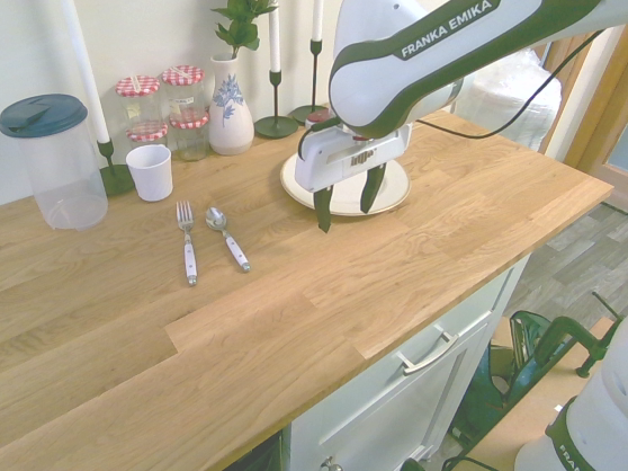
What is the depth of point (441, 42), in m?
0.369
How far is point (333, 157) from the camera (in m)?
0.606
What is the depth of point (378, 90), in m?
0.420
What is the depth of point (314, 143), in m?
0.579
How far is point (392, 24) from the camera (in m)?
0.501
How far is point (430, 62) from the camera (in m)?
0.382
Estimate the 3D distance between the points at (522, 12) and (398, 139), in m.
0.342
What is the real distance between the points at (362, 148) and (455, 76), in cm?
26.0
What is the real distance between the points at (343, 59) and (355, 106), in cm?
5.0
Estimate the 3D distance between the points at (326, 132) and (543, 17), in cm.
30.1
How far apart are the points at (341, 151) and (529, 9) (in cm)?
30.9
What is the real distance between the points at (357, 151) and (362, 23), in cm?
18.0
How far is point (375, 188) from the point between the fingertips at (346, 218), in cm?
6.6
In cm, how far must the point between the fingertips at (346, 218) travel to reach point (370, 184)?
6.7
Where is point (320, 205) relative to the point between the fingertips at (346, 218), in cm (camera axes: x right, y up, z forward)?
-4.8, 2.1, -5.0
